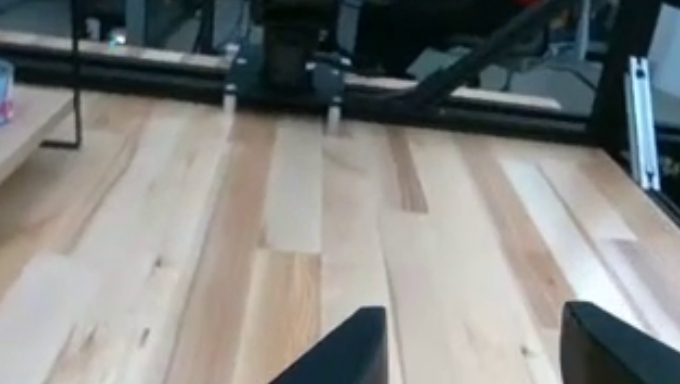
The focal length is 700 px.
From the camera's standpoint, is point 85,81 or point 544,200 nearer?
point 544,200

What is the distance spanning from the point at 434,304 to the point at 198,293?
0.147 meters

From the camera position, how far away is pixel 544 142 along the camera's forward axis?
30.89 inches

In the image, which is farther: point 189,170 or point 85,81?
point 85,81

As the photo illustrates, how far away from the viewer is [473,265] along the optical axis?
0.501 meters

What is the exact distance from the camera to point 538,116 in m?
0.825

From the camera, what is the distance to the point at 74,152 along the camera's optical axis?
60.4 centimetres

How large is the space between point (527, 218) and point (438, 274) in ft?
0.474

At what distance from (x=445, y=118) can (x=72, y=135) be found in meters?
0.376

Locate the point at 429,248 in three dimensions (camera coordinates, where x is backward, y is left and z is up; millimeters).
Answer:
(-518, -68, -42)

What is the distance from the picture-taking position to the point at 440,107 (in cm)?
78.5

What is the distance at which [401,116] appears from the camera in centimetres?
77.1

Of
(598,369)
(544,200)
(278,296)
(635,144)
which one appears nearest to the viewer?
(598,369)

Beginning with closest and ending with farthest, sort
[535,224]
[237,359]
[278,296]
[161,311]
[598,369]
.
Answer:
[598,369]
[237,359]
[161,311]
[278,296]
[535,224]

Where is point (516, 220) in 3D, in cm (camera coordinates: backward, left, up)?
(-58.1, -14.9, -2.4)

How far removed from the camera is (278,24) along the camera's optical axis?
729 millimetres

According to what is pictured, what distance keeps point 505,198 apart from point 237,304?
0.958ft

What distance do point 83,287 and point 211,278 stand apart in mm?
73

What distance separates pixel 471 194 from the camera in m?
0.619

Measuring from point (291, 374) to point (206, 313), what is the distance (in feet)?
1.129

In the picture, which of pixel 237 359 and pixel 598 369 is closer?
pixel 598 369

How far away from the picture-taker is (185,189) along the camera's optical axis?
56.2 cm

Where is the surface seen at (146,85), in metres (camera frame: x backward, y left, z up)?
(-0.758, 0.200, 0.110)
